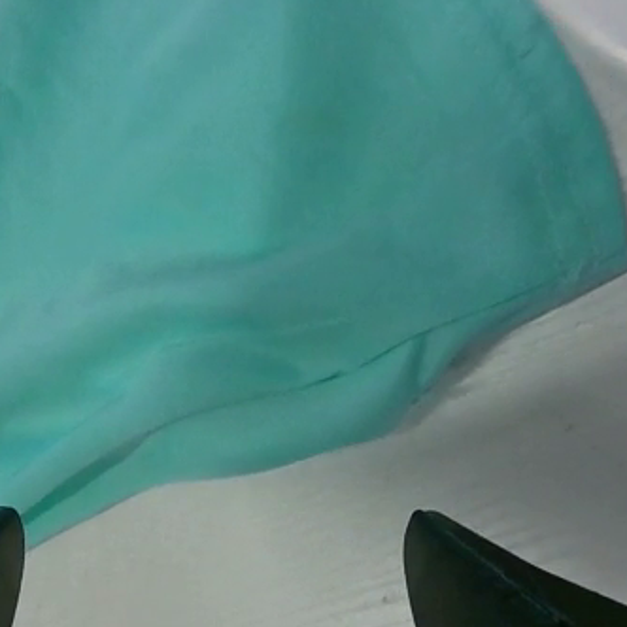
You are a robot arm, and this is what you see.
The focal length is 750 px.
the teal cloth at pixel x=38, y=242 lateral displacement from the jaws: 2.1 in to the left
